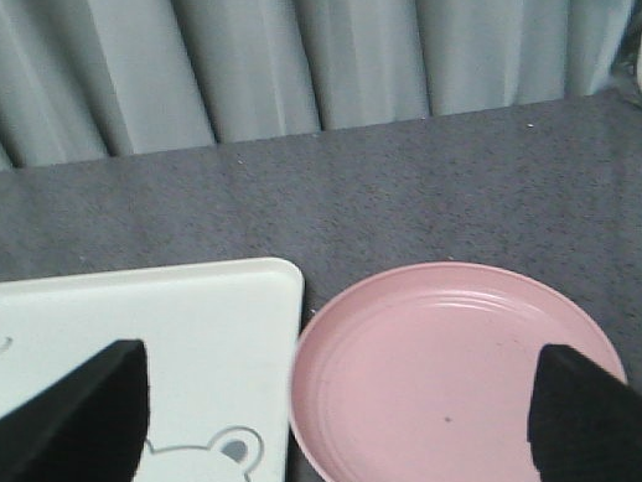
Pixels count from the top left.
Going straight from the surface at (61, 56) to the surface at (325, 27) covers 28.6 centimeters.
Along the camera's viewing axis, the surface at (22, 113) is 73.0 centimeters out.
Measured from the camera, the surface at (61, 56) is 67.5 centimeters away.
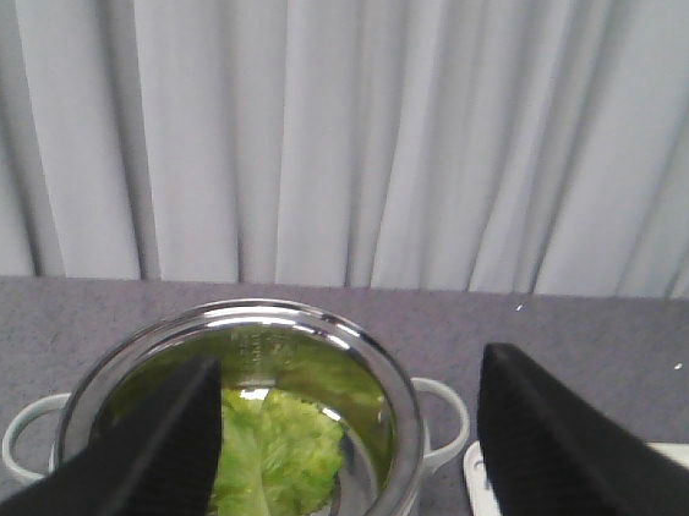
Going straight from the surface at (89, 12) to the surface at (426, 67) covers 33.6 centimeters.
Along the camera's viewing axis, the surface at (89, 12) is 59.1 centimeters out.
Measured from the camera, the surface at (426, 67) is 60.8 centimeters away.
